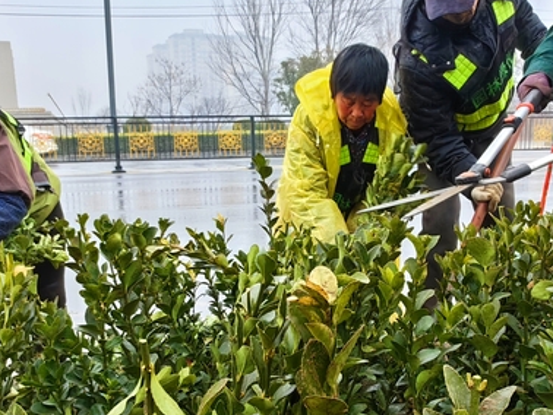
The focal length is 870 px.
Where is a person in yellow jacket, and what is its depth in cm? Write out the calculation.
Location: (337, 142)
Edges: (309, 228), (369, 46)
Apparent size = sqrt((369 - 309)**2 + (228 - 46)**2) = 192 px
Physical size ~ 49.7 cm
Distance = focal length * physical size / apparent size = 870 * 49.7 / 192 = 225.2 cm
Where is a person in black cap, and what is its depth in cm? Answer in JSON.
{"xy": [458, 69], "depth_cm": 235.9}
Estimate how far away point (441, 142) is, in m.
2.40
